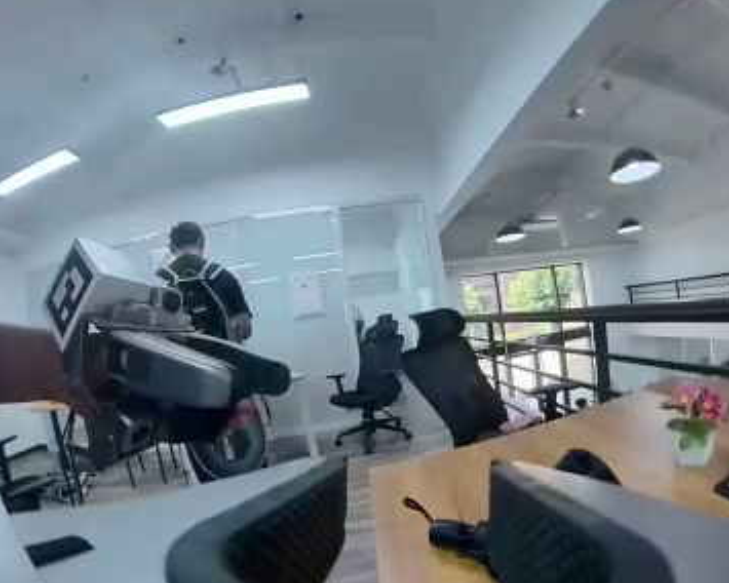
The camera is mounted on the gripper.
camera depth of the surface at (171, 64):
90.2 inches
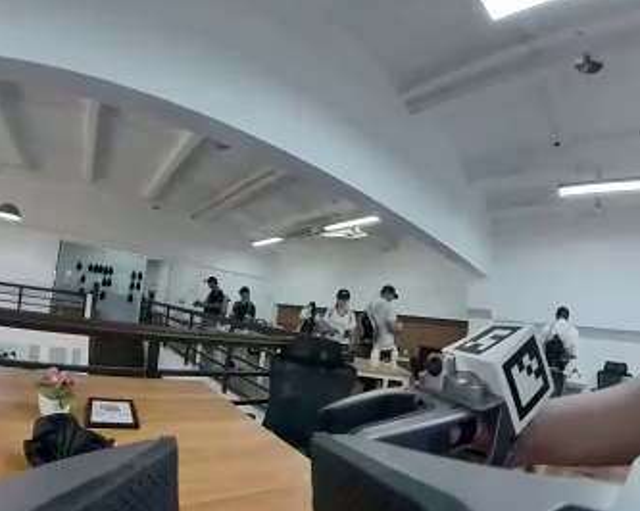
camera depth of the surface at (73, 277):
172.5 inches
